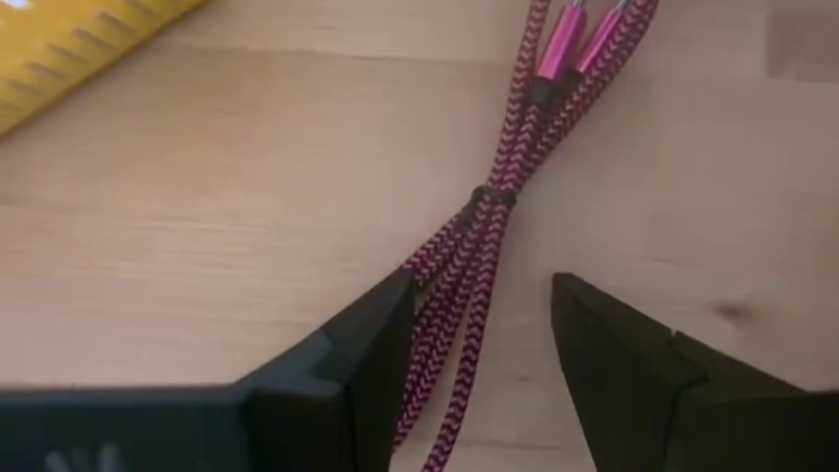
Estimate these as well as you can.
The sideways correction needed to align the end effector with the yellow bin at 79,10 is 9.4 cm left.
